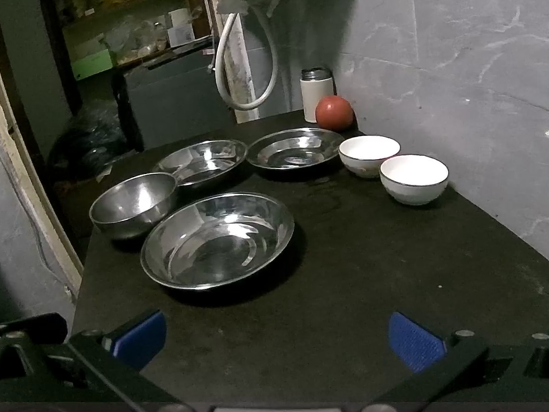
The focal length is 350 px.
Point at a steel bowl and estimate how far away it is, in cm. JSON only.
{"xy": [219, 239], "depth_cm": 38.2}
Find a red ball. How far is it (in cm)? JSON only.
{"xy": [334, 113], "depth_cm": 59.3}
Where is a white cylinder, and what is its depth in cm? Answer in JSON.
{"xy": [316, 81], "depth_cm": 63.3}
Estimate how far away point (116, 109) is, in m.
1.74
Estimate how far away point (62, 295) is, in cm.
102.9
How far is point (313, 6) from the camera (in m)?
0.60
